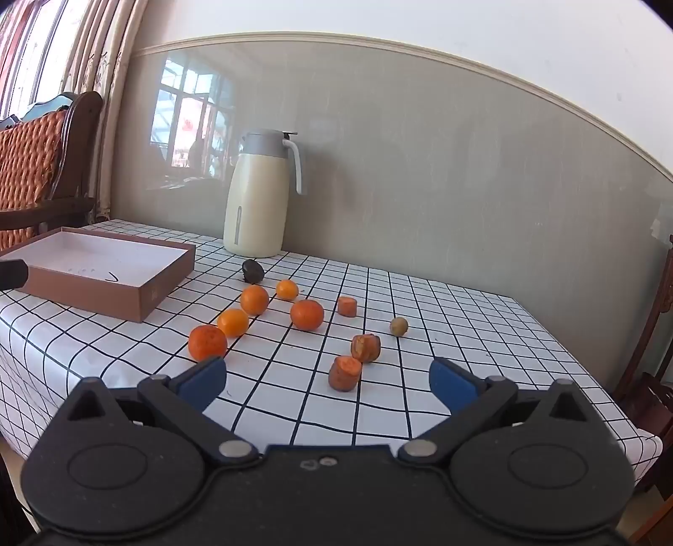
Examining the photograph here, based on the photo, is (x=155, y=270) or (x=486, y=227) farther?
(x=486, y=227)

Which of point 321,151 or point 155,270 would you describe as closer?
point 155,270

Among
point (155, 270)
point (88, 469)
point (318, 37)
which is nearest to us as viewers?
point (88, 469)

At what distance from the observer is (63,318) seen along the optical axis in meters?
0.29

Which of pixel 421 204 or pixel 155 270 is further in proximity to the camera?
pixel 421 204

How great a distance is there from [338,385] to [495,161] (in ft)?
2.18

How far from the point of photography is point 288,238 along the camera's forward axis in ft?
2.54

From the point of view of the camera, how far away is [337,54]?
24.43 inches

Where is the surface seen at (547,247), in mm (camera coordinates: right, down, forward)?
(577, -102, 679)

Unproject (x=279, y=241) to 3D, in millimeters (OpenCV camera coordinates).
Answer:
(-108, -98, 680)

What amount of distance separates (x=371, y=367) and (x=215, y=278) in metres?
0.31

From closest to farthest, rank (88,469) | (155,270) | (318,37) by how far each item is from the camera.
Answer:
1. (88,469)
2. (155,270)
3. (318,37)

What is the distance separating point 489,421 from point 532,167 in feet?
2.65

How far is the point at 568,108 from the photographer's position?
55.8 cm

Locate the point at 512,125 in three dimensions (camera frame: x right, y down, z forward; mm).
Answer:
(457, -398, 609)

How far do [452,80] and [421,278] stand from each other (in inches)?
19.86

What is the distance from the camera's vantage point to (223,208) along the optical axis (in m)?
0.78

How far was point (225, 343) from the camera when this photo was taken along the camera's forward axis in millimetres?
298

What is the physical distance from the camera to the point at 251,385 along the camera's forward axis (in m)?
0.28

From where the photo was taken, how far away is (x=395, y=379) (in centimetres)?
32.7

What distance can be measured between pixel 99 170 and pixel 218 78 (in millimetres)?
464

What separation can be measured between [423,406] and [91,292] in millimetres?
406

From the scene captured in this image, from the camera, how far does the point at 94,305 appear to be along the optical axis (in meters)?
0.32
